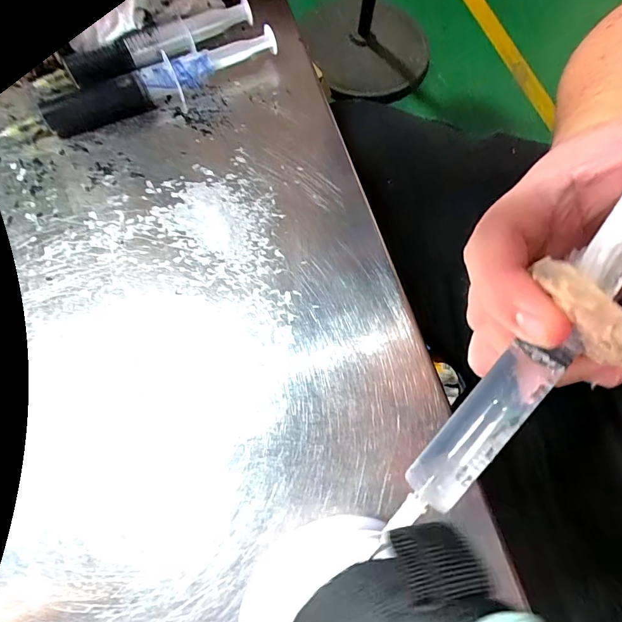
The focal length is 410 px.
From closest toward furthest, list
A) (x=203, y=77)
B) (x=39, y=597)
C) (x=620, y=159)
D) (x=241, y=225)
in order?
(x=620, y=159) → (x=39, y=597) → (x=241, y=225) → (x=203, y=77)

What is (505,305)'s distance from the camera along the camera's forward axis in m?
0.120

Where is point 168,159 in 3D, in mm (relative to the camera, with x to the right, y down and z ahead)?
(-85, -91, 247)

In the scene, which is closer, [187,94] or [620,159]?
[620,159]

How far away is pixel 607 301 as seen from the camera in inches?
3.95

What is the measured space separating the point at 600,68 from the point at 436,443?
0.858 feet

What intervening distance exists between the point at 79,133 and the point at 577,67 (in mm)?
318

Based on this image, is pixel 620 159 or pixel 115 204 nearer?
pixel 620 159

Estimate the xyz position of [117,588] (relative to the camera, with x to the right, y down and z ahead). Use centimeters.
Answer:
(-8.3, 11.9, 17.5)

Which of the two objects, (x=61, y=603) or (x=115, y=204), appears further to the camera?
(x=115, y=204)

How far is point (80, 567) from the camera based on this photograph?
0.177 m

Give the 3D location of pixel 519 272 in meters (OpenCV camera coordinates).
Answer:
(0.059, -0.011, 0.117)

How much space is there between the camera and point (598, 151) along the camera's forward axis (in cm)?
14.6

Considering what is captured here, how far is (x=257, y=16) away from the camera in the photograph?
0.869 feet

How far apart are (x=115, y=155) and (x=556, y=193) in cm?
23.2

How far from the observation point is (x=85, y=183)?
0.783 feet

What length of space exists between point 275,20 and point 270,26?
14 millimetres

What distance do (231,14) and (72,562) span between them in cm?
31.8

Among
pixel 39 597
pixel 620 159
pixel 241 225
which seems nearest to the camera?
pixel 620 159

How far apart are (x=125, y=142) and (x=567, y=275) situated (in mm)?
244

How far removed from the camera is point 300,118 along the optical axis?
0.867 ft

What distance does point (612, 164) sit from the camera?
141 mm

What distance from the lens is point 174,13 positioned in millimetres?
259
